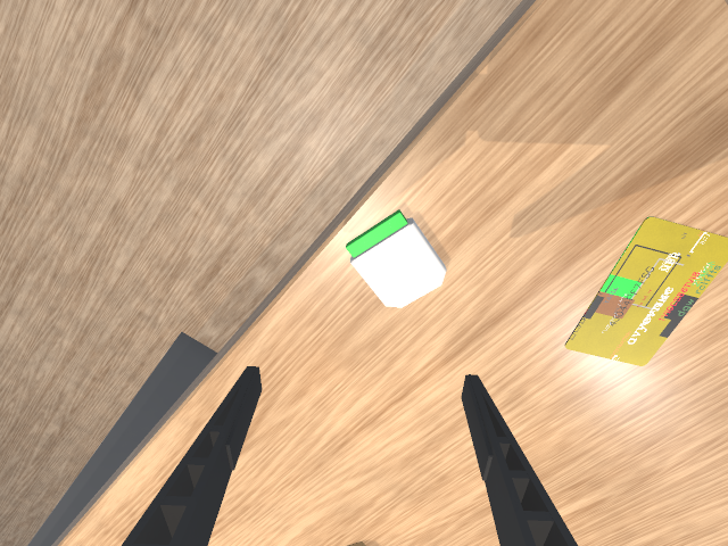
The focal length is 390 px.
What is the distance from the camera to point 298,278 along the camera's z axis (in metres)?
0.215

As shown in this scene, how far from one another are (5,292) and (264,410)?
119.2 centimetres

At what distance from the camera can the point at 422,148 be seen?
7.12 inches

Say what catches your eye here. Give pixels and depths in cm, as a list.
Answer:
- plug (397,261): 19.7 cm
- card (650,291): 21.3 cm

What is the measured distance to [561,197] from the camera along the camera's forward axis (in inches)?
7.49

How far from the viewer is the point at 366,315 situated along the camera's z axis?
0.225m

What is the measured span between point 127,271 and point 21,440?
33.97 inches

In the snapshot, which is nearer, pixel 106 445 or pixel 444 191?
pixel 444 191

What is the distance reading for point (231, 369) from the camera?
247mm

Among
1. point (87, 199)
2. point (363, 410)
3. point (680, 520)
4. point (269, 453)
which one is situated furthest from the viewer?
point (87, 199)

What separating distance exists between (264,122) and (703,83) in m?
0.791

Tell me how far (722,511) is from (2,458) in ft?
6.380

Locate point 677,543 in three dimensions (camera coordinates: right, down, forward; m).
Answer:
(0.262, 0.226, 0.327)

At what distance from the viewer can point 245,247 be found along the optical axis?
0.970m

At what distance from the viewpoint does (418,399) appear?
0.839ft

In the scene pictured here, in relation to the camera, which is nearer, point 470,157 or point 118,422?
point 470,157

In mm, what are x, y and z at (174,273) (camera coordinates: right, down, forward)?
(-489, 1, 1009)

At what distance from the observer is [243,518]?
32.3cm
